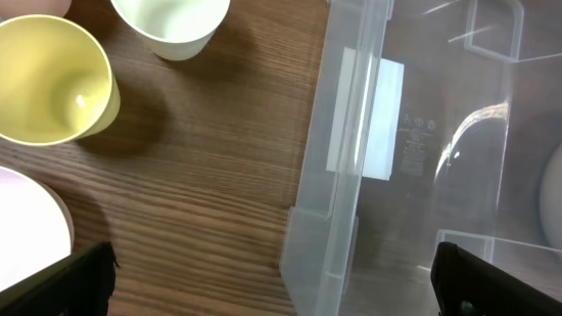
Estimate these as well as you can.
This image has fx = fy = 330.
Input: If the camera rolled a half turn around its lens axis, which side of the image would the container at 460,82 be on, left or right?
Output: Left.
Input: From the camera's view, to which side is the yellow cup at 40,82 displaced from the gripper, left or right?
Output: Left.
